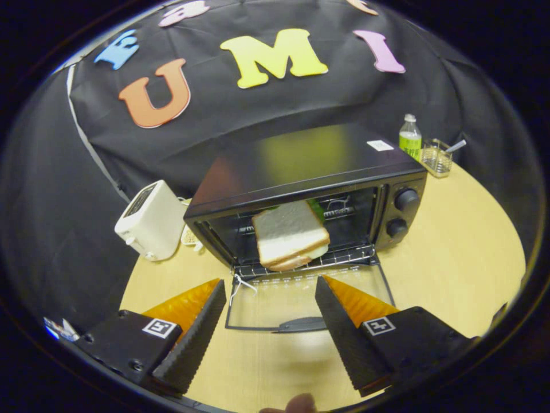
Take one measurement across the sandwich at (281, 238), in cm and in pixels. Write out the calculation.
Real size ≈ 10.1 cm
Edge pixels: (257, 246), (323, 225)
Apparent size = sqrt((323 - 257)^2 + (246 - 225)^2) = 69 px
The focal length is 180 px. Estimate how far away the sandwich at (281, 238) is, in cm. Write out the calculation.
Distance from the camera = focal length * real size / apparent size = 180 * 10.1 / 69 = 26.3 cm
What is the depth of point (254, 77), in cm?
48.9
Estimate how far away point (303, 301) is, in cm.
26.9
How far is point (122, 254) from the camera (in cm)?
62.2
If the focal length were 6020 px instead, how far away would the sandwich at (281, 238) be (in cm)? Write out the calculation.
Distance from the camera = focal length * real size / apparent size = 6020 * 10.1 / 69 = 881.2 cm
